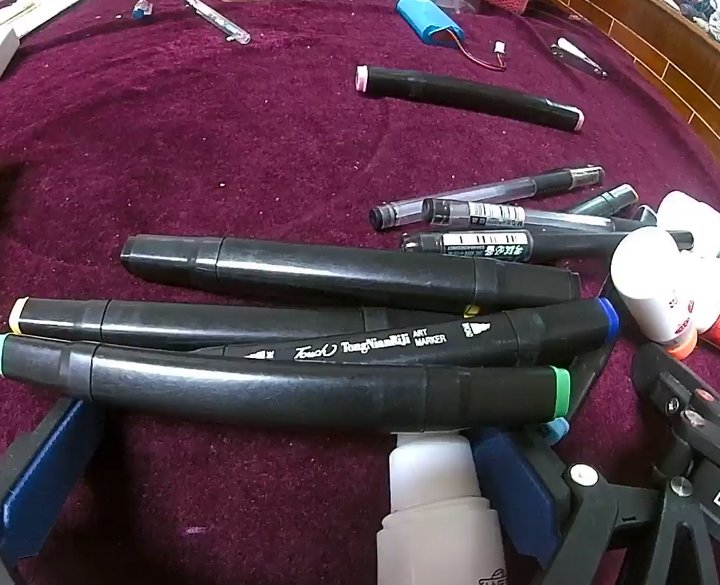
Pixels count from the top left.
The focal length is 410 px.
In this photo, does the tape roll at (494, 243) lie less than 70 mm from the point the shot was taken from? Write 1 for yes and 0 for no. I don't see a tape roll.
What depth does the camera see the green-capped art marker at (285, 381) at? Around 85 mm.
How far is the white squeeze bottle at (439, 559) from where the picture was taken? Close to 72 mm.
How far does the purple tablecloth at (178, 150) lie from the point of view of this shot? Somewhere near 162 mm.
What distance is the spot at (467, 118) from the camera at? 208 mm.
